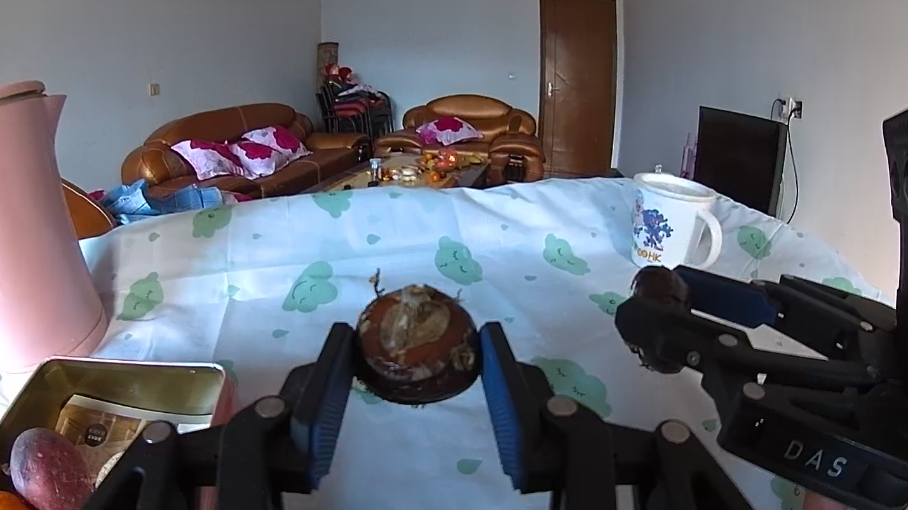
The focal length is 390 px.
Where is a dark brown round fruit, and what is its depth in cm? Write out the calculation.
Position in the image: (418, 350)
Opposite edges: (356, 348), (478, 341)
Size in pixels = √((478 - 356)² + (348 - 341)²) = 122 px
True size ≈ 3.6 cm
Distance = focal length · true size / size in pixels = 390 · 3.6 / 122 = 11.5 cm
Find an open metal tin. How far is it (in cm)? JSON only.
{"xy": [129, 376], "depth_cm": 17.4}
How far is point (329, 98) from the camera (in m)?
4.037
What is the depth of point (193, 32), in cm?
244.3
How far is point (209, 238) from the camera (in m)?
0.354
